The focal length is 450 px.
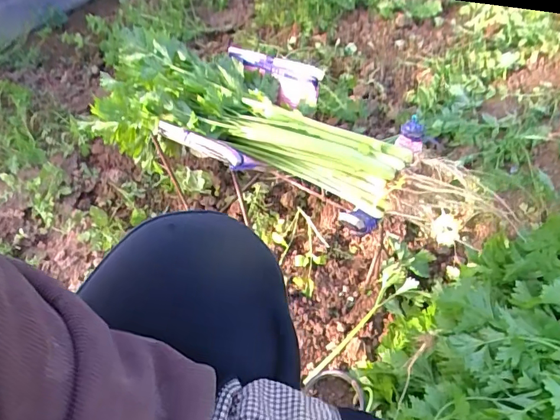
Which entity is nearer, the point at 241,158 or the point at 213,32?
the point at 241,158

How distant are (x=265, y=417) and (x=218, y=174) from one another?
2.402 ft

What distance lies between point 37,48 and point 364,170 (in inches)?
44.87

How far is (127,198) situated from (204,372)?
28.19 inches

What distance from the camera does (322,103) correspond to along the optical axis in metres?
0.986

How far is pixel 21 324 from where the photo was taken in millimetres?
186

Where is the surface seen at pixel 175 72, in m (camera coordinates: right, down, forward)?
(-0.152, -0.199, 0.653)

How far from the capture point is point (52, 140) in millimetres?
1015

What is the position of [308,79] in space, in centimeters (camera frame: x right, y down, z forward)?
(4.2, -19.1, 65.7)

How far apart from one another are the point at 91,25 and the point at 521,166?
1.150 metres

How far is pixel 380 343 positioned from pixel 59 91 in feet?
3.216

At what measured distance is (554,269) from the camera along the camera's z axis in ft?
1.848

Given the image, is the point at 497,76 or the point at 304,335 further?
the point at 497,76

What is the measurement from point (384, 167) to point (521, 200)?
1.303 feet

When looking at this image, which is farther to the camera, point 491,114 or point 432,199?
point 491,114

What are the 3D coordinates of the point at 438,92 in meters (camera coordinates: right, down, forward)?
(0.367, -0.273, 1.043)

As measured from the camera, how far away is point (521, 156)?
860mm

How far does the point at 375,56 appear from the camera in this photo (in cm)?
119.5

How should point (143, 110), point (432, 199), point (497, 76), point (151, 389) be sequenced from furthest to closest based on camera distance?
point (497, 76)
point (143, 110)
point (432, 199)
point (151, 389)

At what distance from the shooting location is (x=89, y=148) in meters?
1.021

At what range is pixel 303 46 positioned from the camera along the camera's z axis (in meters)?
1.116

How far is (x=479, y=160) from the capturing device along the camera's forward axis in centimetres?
87.2

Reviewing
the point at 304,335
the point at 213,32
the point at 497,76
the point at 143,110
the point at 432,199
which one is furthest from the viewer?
the point at 213,32
